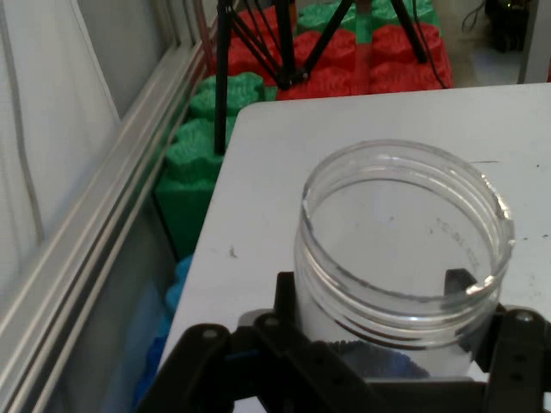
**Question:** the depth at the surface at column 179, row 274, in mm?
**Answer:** Estimated at 790 millimeters.

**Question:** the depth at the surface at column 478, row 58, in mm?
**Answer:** Estimated at 1863 millimeters.

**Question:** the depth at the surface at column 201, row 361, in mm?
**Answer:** Estimated at 125 millimeters.

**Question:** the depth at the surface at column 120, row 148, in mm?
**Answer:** Estimated at 707 millimeters.

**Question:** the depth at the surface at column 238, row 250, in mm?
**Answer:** Estimated at 507 millimeters.

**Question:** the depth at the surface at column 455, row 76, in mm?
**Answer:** Estimated at 1791 millimeters.

